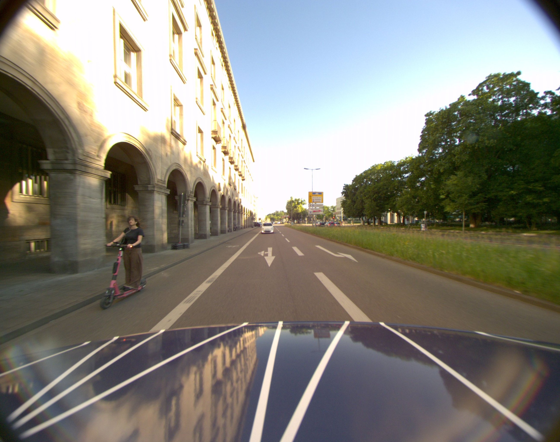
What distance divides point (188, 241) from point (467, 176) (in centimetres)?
3173

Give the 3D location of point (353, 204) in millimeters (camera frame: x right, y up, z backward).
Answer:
(19283, 4964, -52248)

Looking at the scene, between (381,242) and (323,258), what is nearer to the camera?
(323,258)

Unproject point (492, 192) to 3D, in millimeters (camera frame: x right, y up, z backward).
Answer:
(25091, 3649, -23339)

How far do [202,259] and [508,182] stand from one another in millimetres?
33646

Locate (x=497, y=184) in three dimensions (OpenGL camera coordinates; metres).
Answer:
(25.25, 4.46, -22.91)

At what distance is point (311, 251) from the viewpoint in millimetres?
10564

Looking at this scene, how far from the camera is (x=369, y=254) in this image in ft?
28.1

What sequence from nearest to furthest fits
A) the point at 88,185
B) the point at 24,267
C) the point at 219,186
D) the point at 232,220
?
the point at 88,185 < the point at 24,267 < the point at 219,186 < the point at 232,220

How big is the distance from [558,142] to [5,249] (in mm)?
52557

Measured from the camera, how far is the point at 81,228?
5571mm

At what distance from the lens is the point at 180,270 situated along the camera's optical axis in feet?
23.5

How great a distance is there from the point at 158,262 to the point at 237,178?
81.5ft

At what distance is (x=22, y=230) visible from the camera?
7000 millimetres

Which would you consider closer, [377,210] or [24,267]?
[24,267]

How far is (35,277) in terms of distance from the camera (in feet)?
18.3

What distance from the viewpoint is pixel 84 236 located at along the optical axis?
567cm

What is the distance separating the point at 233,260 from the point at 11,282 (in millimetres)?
6082

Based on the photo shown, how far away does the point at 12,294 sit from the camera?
4309 mm

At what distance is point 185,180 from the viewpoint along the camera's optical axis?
12238mm

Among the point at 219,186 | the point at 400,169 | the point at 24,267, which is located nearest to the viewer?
the point at 24,267

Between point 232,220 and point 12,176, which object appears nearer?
point 12,176

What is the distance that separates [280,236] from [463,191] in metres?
20.3
